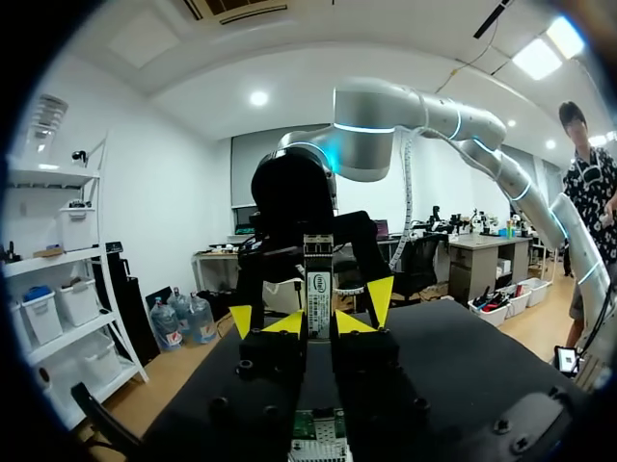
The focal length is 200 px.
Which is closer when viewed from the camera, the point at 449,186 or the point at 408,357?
the point at 408,357

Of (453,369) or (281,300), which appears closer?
(453,369)

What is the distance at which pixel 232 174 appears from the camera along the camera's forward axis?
10.350 feet

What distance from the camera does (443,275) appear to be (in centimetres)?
245.1

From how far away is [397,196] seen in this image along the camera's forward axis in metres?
2.846

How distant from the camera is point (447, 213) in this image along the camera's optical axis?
2.652 meters

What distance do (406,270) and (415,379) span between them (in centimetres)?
154.5

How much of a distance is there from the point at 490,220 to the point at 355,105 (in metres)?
3.034

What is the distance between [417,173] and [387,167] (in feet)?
9.631

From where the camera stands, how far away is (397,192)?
284.3cm

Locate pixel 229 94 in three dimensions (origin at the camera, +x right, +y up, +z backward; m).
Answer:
(-0.985, 1.573, -1.706)

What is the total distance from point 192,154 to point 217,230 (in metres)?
1.250

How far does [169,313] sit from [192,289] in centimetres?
99.7

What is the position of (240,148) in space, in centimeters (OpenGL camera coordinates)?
(-133.7, 149.6, -309.1)

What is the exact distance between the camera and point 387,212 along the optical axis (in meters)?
2.873

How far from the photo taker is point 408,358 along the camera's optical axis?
319mm

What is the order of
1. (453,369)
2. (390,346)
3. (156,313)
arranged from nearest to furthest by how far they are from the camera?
(390,346), (453,369), (156,313)

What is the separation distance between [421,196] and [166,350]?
145.56 inches

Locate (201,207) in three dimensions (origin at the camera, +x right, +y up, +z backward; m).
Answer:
(-1.661, 0.401, -2.548)

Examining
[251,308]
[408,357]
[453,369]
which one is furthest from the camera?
[408,357]

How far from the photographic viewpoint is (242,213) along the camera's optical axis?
3270mm

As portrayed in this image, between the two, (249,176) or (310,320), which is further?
(249,176)

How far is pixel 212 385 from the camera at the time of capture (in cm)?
25.9
